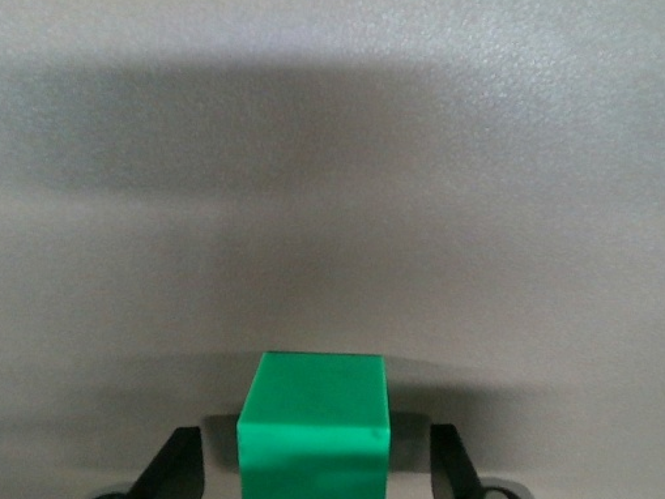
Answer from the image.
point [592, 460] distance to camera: 6 in
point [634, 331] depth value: 5 in
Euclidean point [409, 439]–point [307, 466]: 2 in
